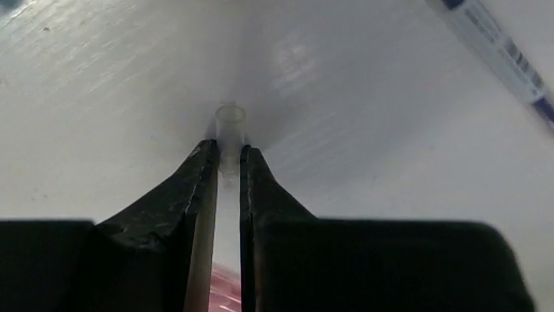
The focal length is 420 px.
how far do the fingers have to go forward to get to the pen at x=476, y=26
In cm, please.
2.0
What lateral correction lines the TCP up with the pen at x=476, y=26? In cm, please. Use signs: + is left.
-7.7
